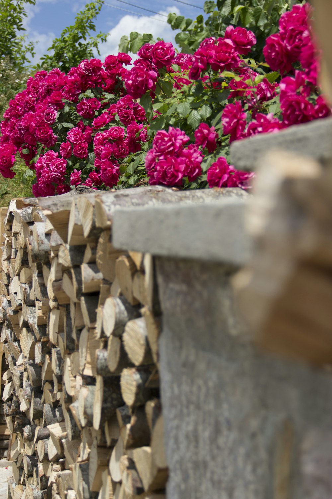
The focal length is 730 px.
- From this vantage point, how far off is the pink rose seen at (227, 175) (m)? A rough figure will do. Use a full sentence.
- The depth of the pink rose seen at (227, 175) is 2.2 metres.
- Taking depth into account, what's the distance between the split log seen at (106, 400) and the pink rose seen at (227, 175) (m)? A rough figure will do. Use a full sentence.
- Measured in 3D, the distance from the split log seen at (106, 400) to the pink rose seen at (227, 175) is 0.7 metres.
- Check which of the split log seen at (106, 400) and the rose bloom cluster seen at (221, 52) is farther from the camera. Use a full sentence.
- Of the two, the split log seen at (106, 400) and the rose bloom cluster seen at (221, 52), the farther is the rose bloom cluster.
